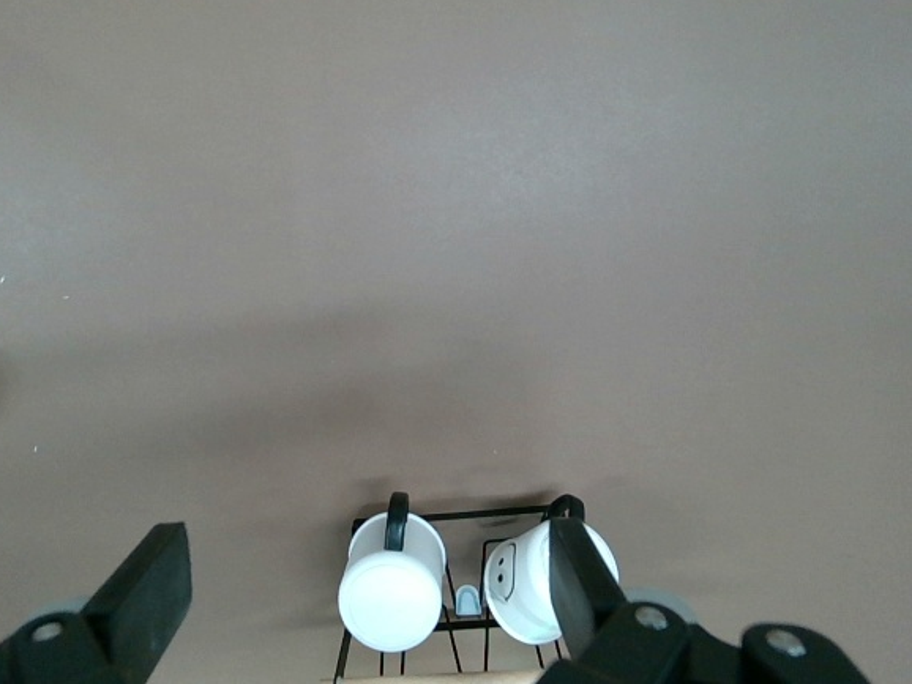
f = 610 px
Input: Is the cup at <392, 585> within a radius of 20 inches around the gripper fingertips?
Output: Yes
